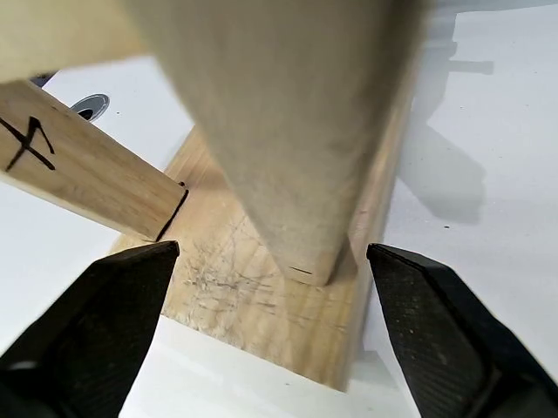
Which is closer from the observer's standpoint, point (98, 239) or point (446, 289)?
point (446, 289)

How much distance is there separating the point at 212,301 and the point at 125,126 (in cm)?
22.4

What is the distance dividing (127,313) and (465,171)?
185 mm

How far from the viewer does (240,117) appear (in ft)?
0.163

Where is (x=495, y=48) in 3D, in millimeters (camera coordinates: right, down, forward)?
(170, -142, 206)

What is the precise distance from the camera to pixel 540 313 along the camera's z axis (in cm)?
11.6

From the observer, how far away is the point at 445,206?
0.497 feet

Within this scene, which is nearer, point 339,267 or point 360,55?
point 360,55

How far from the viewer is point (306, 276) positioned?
122 mm

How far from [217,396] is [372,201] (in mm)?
132

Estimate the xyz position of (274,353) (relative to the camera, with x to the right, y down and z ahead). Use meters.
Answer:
(-0.002, 0.059, 0.124)

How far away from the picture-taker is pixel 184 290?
15.3 cm

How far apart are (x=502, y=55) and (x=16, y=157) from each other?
316mm

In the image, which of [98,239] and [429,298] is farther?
[98,239]

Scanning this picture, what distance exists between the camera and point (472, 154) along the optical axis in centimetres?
16.4

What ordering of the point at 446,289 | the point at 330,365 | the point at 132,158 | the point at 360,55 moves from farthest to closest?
the point at 132,158 → the point at 330,365 → the point at 446,289 → the point at 360,55

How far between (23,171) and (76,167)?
2.1 centimetres

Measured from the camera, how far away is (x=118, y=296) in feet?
0.213

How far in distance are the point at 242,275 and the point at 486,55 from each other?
24.9 cm

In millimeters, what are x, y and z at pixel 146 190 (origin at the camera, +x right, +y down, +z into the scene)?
(-83, -24, 166)

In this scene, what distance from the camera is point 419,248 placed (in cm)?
14.1

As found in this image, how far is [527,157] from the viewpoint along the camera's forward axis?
6.11 inches

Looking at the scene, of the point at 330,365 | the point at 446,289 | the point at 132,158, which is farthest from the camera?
the point at 132,158
